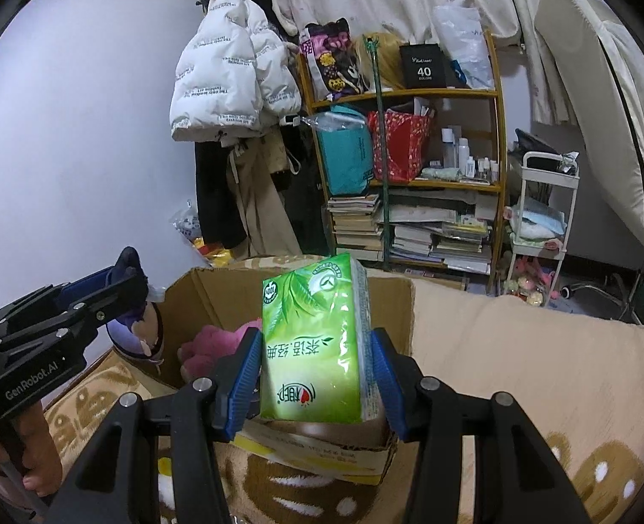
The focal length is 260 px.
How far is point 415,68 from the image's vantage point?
25.51 inches

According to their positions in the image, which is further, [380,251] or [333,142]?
[380,251]

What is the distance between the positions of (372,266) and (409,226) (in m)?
0.242

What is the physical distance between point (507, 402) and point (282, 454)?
152 mm

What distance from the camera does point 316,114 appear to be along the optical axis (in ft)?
2.783

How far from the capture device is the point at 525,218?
0.621 metres

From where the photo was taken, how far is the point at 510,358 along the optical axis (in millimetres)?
229

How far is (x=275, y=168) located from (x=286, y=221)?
0.749ft

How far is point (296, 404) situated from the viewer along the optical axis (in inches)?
3.77

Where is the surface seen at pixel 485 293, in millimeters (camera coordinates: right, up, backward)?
(672, -124, -916)

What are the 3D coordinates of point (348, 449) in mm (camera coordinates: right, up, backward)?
(13, -90, -102)

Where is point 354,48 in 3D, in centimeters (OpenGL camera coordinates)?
(12.6, 80.4, -73.9)

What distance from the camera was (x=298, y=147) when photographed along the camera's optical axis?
3.578 ft

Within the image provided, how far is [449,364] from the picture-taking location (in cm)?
24.9

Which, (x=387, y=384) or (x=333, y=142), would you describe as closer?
(x=387, y=384)

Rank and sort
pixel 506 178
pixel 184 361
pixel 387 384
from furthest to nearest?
1. pixel 506 178
2. pixel 184 361
3. pixel 387 384

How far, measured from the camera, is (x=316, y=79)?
0.786m

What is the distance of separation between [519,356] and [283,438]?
276 millimetres

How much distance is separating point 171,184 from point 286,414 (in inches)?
48.10

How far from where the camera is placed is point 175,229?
1085 millimetres

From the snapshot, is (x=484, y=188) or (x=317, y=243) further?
(x=317, y=243)

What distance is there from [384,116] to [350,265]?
83.4cm

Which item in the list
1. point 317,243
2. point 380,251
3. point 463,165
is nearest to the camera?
point 463,165
